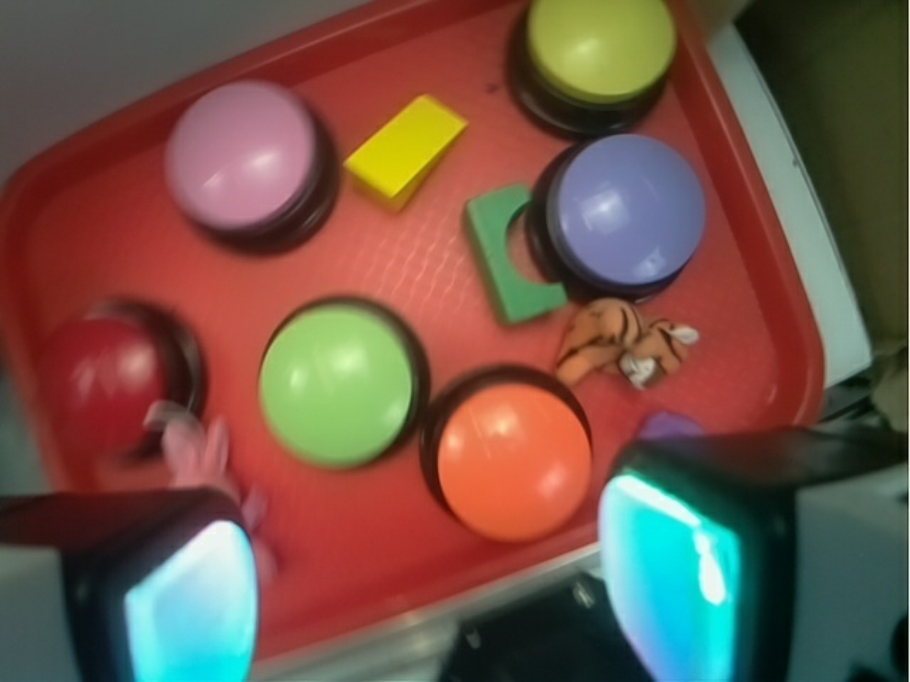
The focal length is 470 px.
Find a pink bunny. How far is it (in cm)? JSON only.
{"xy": [194, 453], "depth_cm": 23.9}
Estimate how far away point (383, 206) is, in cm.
24.5
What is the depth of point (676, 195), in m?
0.211
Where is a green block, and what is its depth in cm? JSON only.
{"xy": [522, 299], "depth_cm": 21.9}
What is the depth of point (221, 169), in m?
0.218
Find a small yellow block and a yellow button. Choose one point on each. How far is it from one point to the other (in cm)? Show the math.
Small yellow block: at (393, 162), depth ≈ 22.8 cm
Yellow button: at (602, 50), depth ≈ 21.1 cm
Offset in the image plane ≈ 11.0 cm
Depth offset = 22.8 - 21.1 = 1.7 cm
Distance = √(offset in the image plane² + depth offset²) = √(11.0² + 1.7²) = 11.1 cm
